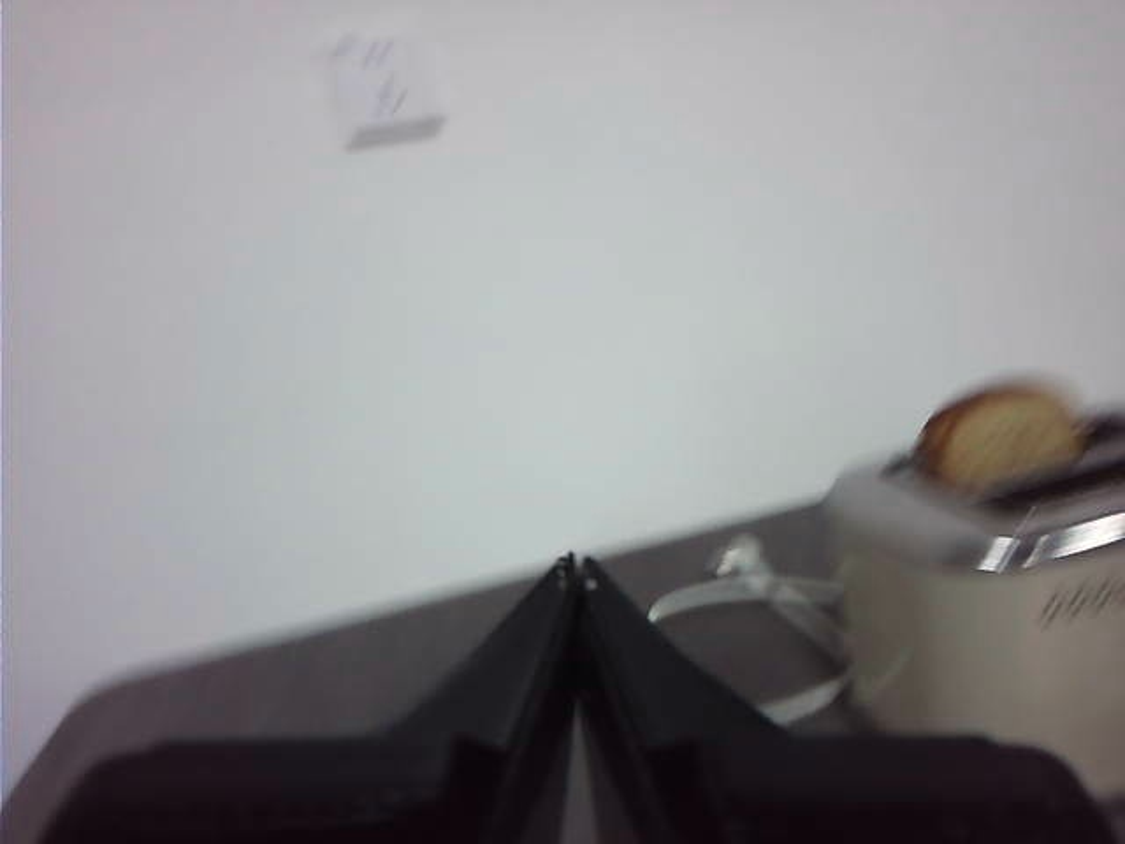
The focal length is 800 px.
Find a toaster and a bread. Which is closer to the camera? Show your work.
Toaster: at (987, 598), depth: about 38.4 cm
Bread: at (1006, 431), depth: about 47.2 cm
Compare the depths: 38.4 < 47.2
Closer: toaster
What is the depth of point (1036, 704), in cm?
39.7
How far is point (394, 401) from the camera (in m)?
0.762
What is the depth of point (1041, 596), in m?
0.378
